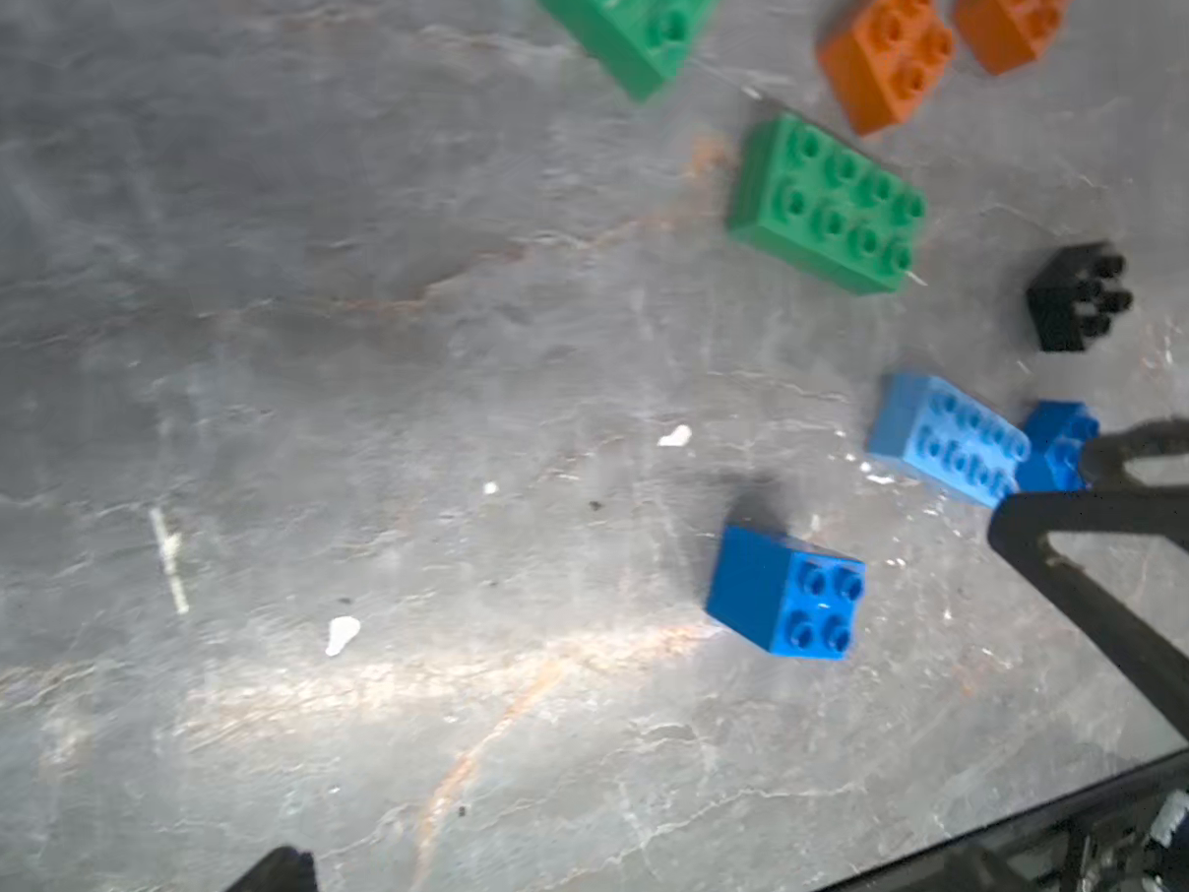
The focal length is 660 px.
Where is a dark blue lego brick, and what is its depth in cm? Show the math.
Location: (789, 589)
Opposite edges: (712, 579), (854, 612)
Apparent size = √((854 - 712)² + (612 - 579)²) = 146 px
Actual size ≈ 4.7 cm
Depth = focal length · actual size / apparent size = 660 · 4.7 / 146 = 21.2 cm
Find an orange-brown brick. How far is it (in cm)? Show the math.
Location: (888, 56)
Opposite edges: (855, 16), (927, 91)
Apparent size = √((927 - 855)² + (91 - 16)²) = 104 px
Actual size ≈ 3.2 cm
Depth = focal length · actual size / apparent size = 660 · 3.2 / 104 = 20.3 cm
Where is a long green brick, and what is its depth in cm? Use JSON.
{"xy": [822, 208], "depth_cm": 20.5}
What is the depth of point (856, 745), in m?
0.287
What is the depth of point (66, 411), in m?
0.148
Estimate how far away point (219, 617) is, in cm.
16.9
